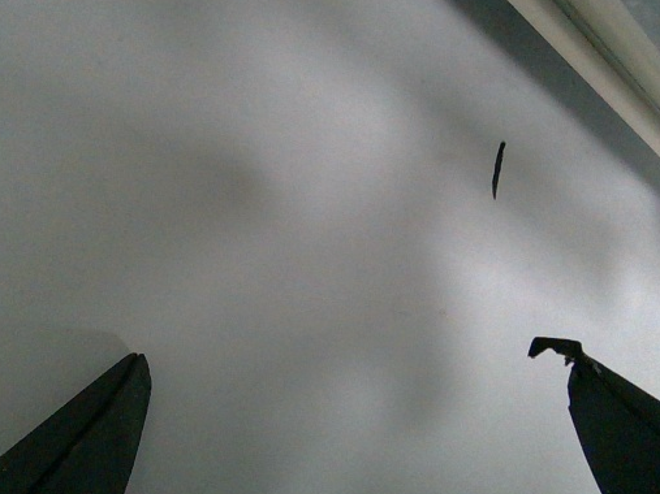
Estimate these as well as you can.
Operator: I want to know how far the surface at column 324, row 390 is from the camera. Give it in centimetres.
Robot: roughly 12.7 centimetres
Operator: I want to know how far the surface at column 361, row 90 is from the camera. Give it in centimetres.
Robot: roughly 14.4 centimetres
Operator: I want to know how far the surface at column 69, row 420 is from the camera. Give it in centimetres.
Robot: roughly 7.5 centimetres
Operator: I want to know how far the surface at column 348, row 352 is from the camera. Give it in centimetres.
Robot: roughly 13.3 centimetres
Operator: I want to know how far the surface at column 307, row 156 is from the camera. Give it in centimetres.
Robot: roughly 13.0 centimetres
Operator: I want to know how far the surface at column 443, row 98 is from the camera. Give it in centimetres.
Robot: roughly 16.8 centimetres
